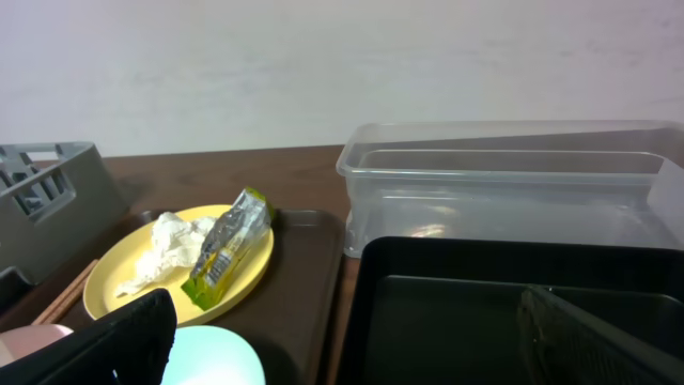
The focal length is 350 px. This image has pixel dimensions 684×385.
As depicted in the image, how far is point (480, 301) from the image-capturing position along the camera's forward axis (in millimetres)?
297

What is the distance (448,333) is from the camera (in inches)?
10.76

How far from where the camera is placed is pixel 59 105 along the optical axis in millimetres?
634

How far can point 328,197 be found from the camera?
0.473 meters

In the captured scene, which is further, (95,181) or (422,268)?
(95,181)

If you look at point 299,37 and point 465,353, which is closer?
point 465,353

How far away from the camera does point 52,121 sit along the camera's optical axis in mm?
652

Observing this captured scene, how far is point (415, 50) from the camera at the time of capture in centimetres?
53.6

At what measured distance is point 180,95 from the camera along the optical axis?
1.981ft

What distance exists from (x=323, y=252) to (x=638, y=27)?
1.806 ft

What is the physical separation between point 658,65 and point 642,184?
0.340 m

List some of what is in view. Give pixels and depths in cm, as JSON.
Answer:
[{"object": "plate", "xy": [251, 266], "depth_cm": 34.3}]

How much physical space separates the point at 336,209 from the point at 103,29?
0.489 metres

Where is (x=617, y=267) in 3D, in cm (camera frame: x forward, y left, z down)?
(28.2, -22.9, 6.3)

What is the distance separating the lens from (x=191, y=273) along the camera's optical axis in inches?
11.78

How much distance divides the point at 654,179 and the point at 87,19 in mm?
782

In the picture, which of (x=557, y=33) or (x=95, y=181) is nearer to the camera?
(x=95, y=181)

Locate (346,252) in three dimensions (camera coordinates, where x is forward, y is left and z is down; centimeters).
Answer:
(36.7, -0.8, 6.5)
